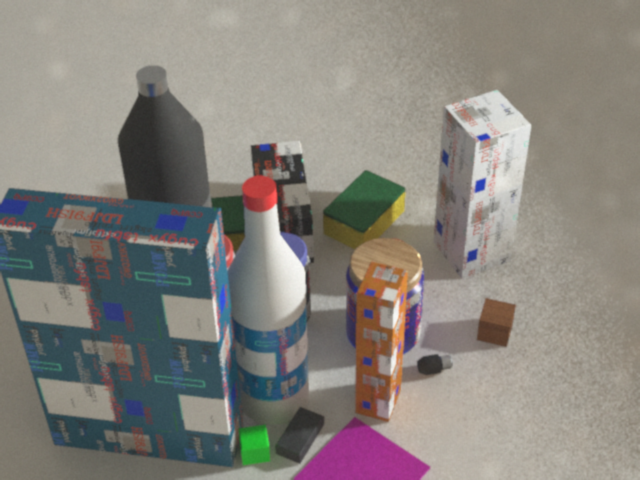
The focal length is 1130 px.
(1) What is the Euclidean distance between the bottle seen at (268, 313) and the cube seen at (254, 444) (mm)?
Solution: The segment joining the bottle seen at (268, 313) and the cube seen at (254, 444) has a length of 155 mm.
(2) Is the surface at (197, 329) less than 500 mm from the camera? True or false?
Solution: false
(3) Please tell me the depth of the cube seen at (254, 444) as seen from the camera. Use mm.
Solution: The image puts the cube seen at (254, 444) at a depth of 1129 mm.
